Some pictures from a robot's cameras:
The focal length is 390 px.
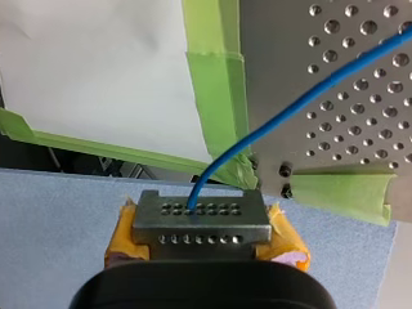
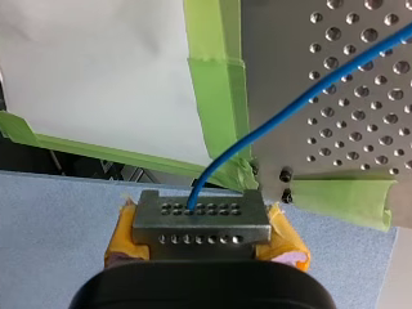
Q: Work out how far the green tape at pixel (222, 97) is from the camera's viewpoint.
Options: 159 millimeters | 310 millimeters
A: 310 millimeters
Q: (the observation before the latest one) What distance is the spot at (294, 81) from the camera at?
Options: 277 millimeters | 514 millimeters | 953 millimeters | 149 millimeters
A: 277 millimeters
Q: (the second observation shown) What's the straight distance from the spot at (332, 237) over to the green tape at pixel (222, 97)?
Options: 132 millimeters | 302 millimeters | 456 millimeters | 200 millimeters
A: 200 millimeters
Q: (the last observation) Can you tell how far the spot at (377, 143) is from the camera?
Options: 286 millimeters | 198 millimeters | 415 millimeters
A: 286 millimeters
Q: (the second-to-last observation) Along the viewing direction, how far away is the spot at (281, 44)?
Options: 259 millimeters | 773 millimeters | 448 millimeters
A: 259 millimeters
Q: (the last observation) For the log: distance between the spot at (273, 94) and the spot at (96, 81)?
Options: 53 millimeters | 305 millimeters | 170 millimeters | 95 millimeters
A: 170 millimeters
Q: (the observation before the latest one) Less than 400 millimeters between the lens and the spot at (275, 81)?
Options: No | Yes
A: Yes
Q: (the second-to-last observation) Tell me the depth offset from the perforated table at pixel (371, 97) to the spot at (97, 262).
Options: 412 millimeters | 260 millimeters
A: 260 millimeters
